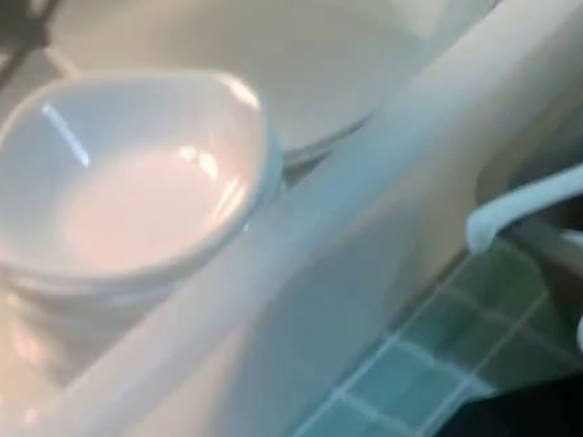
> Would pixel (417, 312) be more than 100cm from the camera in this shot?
no
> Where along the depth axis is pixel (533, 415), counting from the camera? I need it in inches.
roughly 20.2in
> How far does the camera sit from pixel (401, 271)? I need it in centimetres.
roughly 55.7cm
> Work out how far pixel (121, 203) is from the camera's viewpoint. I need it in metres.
roughly 0.547m
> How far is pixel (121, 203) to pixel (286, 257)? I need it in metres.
roughly 0.127m
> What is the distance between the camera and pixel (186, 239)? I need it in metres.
roughly 0.507m
